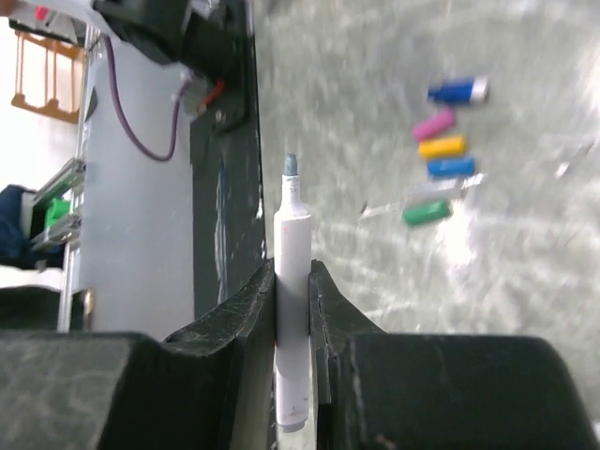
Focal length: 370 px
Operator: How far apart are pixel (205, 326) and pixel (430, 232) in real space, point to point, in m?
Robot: 0.216 metres
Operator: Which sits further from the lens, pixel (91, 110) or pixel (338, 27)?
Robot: pixel (91, 110)
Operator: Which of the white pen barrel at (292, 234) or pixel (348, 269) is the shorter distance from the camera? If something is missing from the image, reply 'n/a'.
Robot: the white pen barrel at (292, 234)
